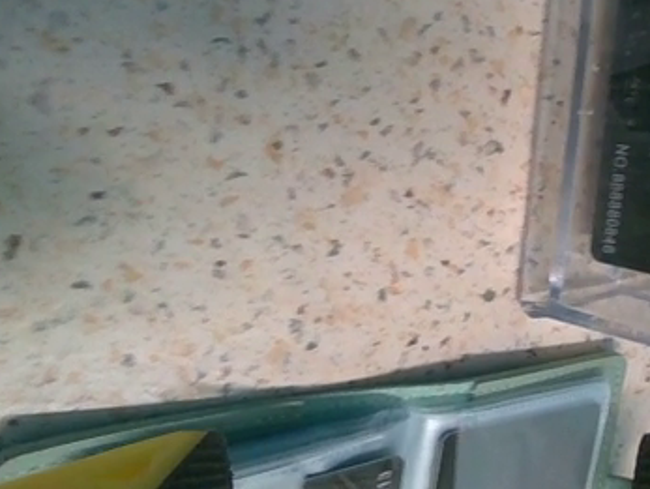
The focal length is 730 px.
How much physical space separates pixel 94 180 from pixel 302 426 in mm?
66

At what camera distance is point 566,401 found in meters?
0.186

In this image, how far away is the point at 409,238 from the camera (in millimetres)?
161

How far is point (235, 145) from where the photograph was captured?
0.449 ft

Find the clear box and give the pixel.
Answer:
(566, 111)

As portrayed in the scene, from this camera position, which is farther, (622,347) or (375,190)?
(622,347)

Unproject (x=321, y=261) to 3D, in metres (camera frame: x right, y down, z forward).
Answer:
(0.000, 0.003, 0.152)

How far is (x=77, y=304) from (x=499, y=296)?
3.80 inches

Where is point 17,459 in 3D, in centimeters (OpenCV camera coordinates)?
(-5.0, 3.5, 13.0)

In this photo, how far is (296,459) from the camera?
14.6 cm

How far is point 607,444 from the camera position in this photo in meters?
0.205

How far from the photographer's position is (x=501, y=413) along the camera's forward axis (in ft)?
0.576

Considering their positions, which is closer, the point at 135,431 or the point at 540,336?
the point at 135,431

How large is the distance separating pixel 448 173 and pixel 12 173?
86mm

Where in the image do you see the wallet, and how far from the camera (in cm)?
[310,401], 15.8 cm

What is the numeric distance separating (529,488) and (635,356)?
5.5cm

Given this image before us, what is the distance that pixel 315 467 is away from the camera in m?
0.148

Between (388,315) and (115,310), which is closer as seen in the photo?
(115,310)

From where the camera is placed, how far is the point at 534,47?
16.2 centimetres
